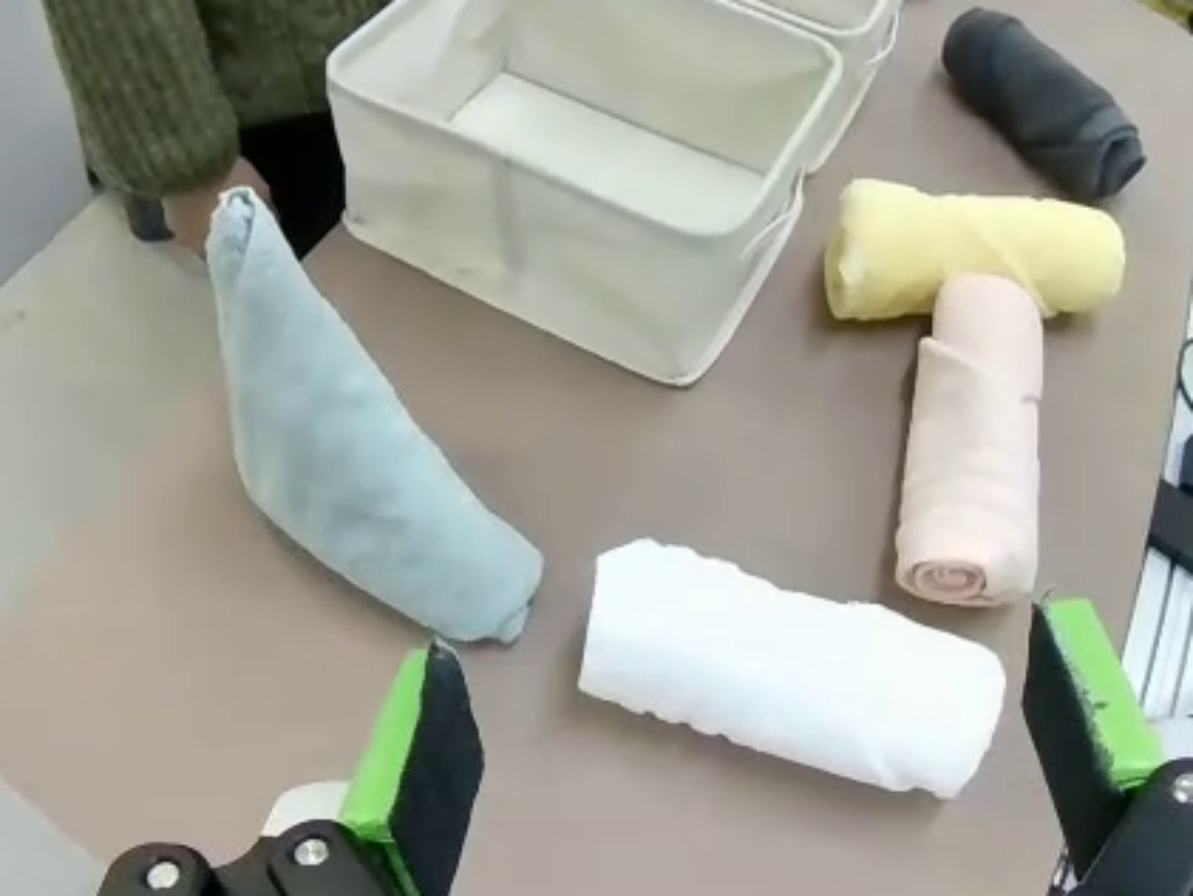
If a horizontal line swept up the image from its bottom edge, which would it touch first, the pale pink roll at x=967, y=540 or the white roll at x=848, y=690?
the white roll

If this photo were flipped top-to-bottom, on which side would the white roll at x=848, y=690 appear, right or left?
right

